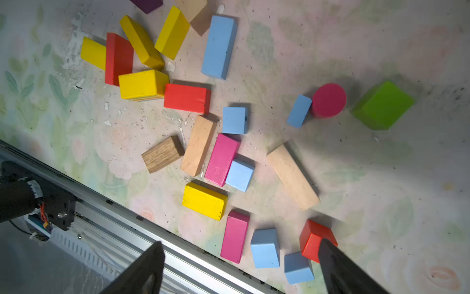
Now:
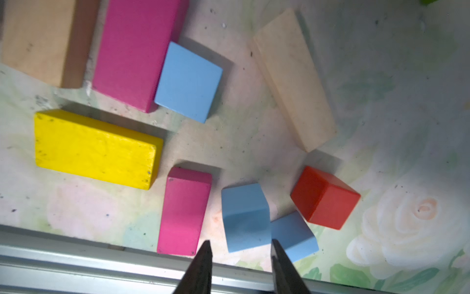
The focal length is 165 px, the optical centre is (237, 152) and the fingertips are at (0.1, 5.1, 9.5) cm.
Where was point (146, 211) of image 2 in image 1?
[217, 232]
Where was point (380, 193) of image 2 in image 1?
[378, 250]
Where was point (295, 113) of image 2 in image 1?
[290, 189]
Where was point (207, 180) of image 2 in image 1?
[247, 220]
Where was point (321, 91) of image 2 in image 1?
[304, 179]
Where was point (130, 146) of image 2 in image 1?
[214, 200]
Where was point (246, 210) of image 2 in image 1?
[266, 244]
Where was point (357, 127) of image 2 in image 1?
[342, 198]
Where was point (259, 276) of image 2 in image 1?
out of view
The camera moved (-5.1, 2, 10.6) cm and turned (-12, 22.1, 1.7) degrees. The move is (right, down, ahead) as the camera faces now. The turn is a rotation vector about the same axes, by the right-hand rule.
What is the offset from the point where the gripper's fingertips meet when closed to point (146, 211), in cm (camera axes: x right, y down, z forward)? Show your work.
Same point in image 1: (217, 232)
Lens distortion: small, but non-square pixels can throw off triangulation
Estimated depth ≈ 12.5 cm
Right of the camera ≈ -6.9 cm
Down from the camera ≈ 4.2 cm
From the fingertips = (right, down, depth) - fingertips = (-6.9, 4.2, 12.5) - (0.1, 5.1, 9.5) = (-7.0, -0.9, 3.0) cm
Would closing now pinch that exact spot? no
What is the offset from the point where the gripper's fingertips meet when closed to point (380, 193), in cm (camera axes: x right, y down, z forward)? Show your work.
Same point in image 1: (378, 250)
Lens distortion: small
With the camera's turn undone = (378, 250) rotated by (12, -22.1, -1.7) degrees = (287, 192)
Parallax in x = 287 - 380 = -93 px
Pixels from centre = 287 - 237 = 50 px
Depth = (focal length × move right - pixels from centre × move ahead) / parallax = (165 × (-5.1) - 50 × 10.6) / (-93) = (-841.5 - 530) / (-93) = -1371.5 / (-93) = 14.7 cm
Right of the camera ≈ 12.7 cm
Down from the camera ≈ 3.4 cm
From the fingertips = (right, down, depth) - fingertips = (12.7, 3.4, 14.7) - (0.1, 5.1, 9.5) = (12.6, -1.7, 5.2) cm
Would closing now pinch that exact spot? no
